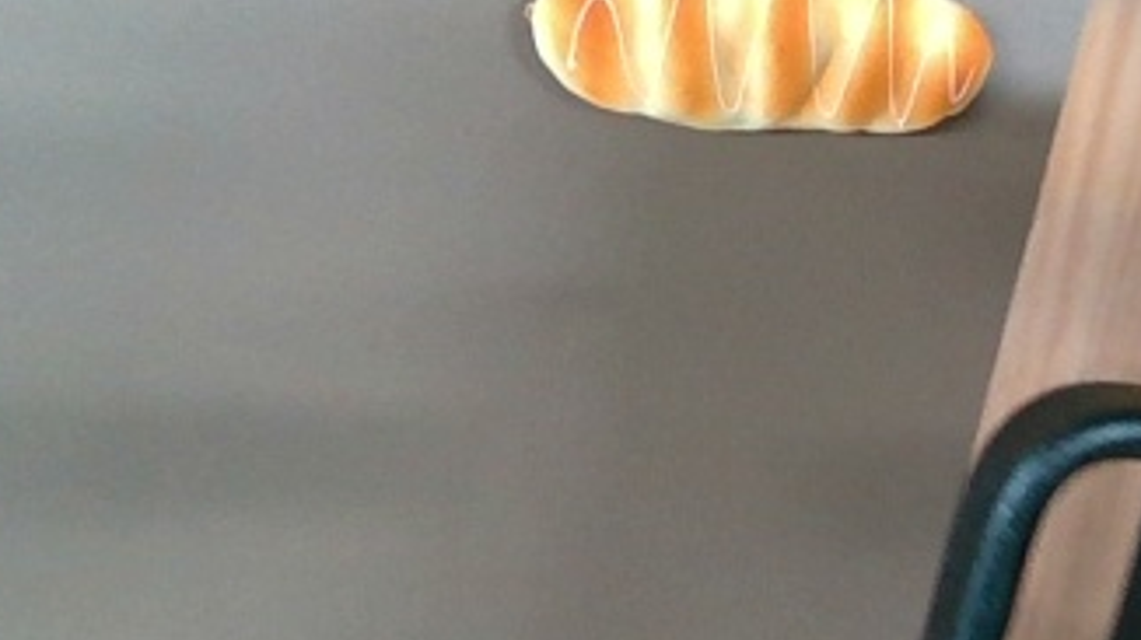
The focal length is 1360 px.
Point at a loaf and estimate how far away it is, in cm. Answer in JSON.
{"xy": [736, 22], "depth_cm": 37.5}
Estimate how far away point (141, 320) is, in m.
0.409
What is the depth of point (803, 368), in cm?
43.9
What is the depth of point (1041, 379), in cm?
23.4
